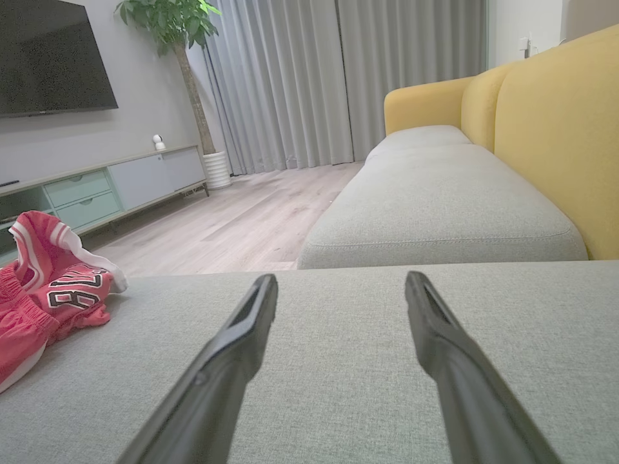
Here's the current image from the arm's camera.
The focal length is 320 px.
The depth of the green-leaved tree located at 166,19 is three hundred eight centimetres.
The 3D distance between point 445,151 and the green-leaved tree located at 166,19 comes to three hundred three centimetres.
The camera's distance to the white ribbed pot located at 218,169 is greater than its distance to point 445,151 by two hundred thirty-one centimetres.
